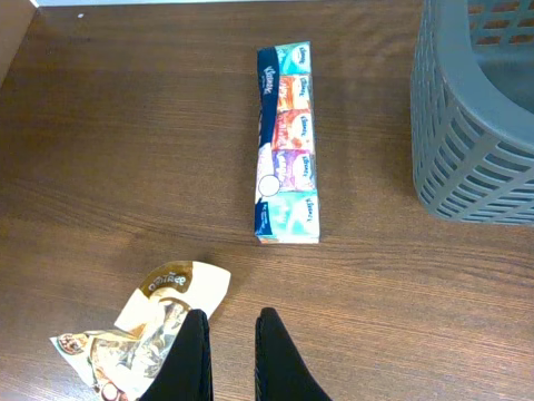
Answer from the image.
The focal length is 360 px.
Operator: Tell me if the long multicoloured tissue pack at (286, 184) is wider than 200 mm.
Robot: no
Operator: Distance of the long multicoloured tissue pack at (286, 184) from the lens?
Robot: 425 mm
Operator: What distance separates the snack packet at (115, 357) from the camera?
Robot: 408 mm
